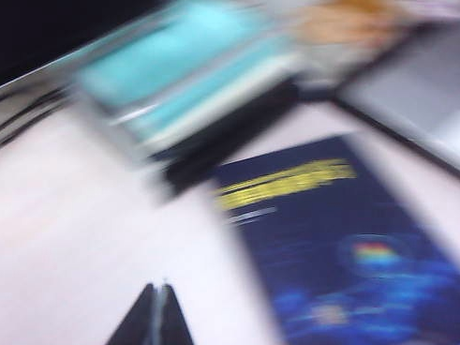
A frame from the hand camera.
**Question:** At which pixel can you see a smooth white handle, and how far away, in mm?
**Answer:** I'd need a view that shows the smooth white handle, and this one doesn't.

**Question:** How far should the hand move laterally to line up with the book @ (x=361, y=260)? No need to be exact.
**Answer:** right: 170 mm

